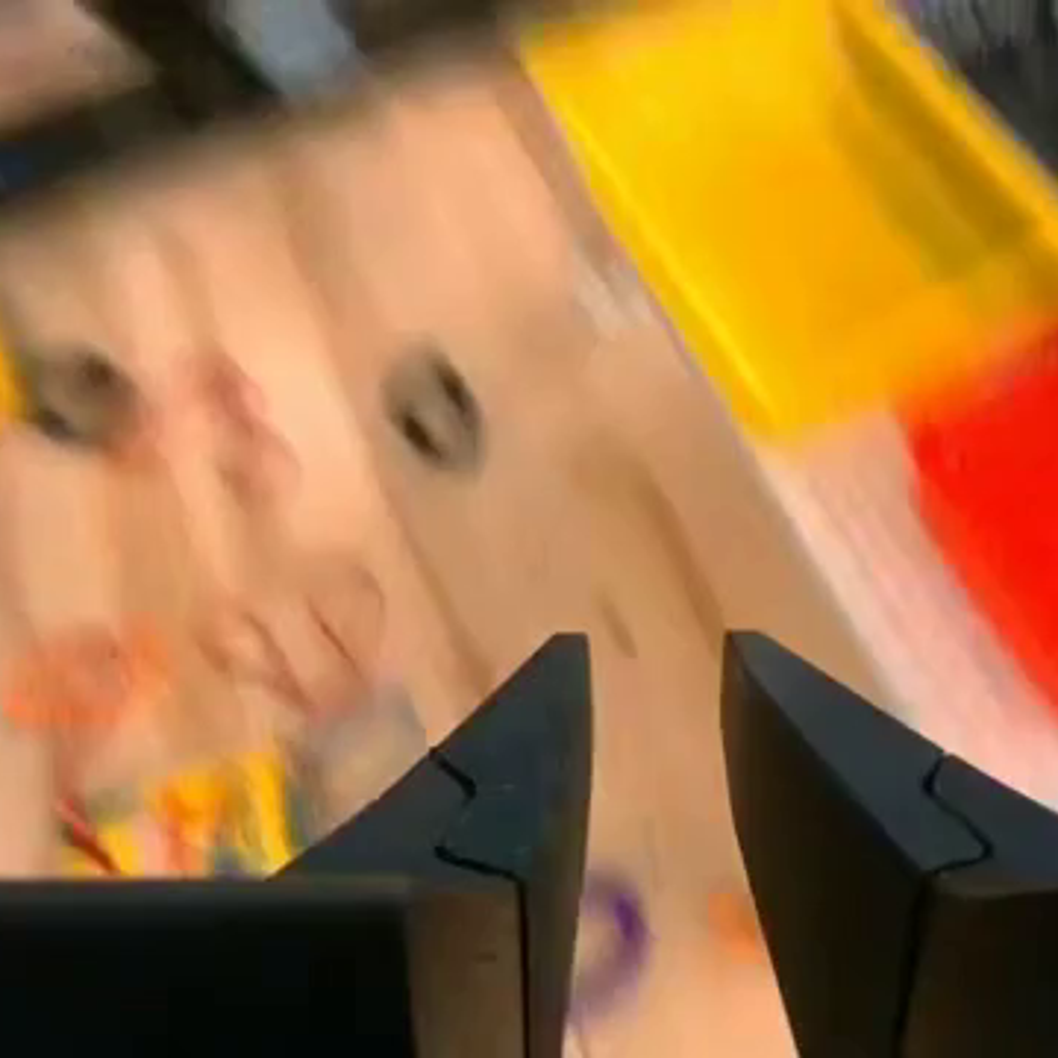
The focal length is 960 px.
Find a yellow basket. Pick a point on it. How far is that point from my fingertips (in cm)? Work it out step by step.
Where the fingertips would meet: at (679, 688), depth ≈ 10.9 cm
Yellow basket: at (841, 221), depth ≈ 34.5 cm
Ahead = object depth − fingertip depth = 34.5 − 10.9 = 23.6 cm
Right of the fingertips ≈ 8.2 cm
Down from the fingertips ≈ -12.8 cm
Total distance = √(ahead² + right² + down²) = √(23.6² + 8.2² + (-12.8)²) = 28.1 cm
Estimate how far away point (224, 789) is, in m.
0.425
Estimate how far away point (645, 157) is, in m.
0.352
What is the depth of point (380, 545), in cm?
46.4
